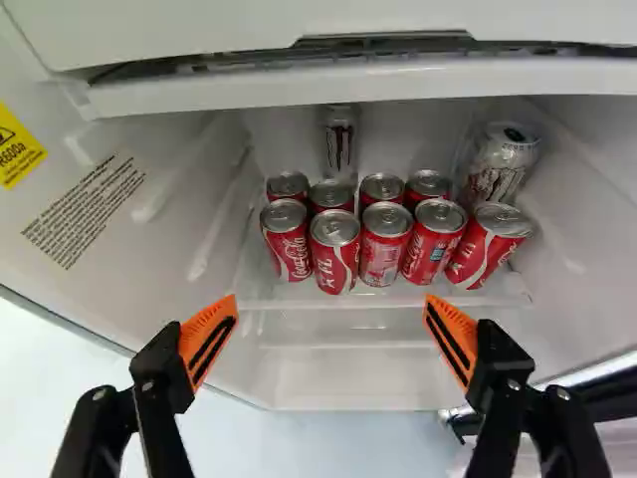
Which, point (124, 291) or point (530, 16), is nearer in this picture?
point (530, 16)

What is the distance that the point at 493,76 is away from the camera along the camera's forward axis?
0.12 meters

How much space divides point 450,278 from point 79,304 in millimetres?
349

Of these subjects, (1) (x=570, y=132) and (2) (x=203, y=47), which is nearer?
(2) (x=203, y=47)

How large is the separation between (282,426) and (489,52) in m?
0.67

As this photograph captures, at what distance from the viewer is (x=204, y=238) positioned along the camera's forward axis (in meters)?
0.27

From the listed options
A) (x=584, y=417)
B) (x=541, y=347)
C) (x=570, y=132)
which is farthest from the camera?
(x=541, y=347)

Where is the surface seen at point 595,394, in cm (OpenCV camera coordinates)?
(27.1, 14.7, 22.8)

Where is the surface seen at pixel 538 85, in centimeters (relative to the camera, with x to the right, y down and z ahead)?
(11.6, -9.1, 12.7)

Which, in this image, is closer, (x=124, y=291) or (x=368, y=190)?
(x=124, y=291)

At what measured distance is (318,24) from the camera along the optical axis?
10.4 cm

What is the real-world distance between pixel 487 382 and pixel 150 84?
9.19 inches

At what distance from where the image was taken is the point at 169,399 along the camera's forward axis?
10.0cm

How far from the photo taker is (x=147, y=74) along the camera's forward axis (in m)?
0.13

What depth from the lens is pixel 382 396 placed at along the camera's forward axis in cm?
54.4

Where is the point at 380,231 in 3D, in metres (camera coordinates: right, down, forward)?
(0.053, -0.019, 0.244)

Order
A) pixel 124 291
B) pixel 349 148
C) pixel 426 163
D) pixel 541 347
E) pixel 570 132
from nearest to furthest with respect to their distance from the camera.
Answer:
1. pixel 124 291
2. pixel 570 132
3. pixel 541 347
4. pixel 349 148
5. pixel 426 163

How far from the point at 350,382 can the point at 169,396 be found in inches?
20.97

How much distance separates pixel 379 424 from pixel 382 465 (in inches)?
2.74

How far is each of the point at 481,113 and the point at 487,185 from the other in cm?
18.6

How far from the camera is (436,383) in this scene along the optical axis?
1.812 ft

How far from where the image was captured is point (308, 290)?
0.31 m

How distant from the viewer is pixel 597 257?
0.21 metres
